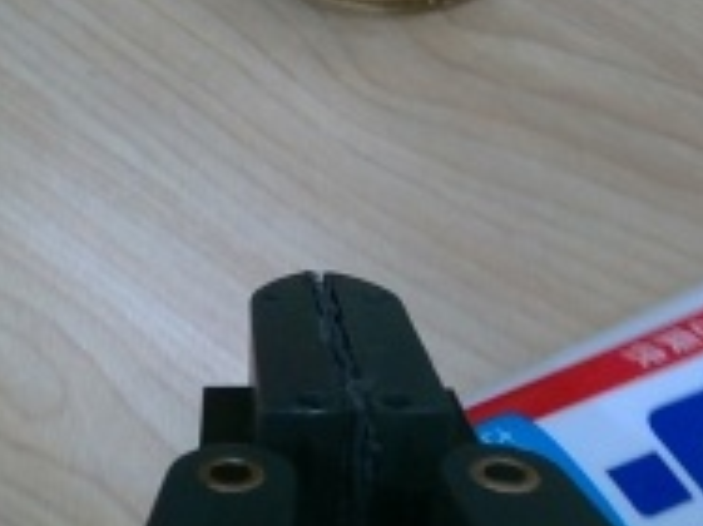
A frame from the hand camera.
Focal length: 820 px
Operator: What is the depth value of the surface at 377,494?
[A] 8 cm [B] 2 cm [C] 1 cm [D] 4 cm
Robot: A
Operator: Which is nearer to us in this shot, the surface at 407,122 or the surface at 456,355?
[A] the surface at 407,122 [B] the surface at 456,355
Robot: B
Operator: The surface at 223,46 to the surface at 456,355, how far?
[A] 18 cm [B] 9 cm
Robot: B
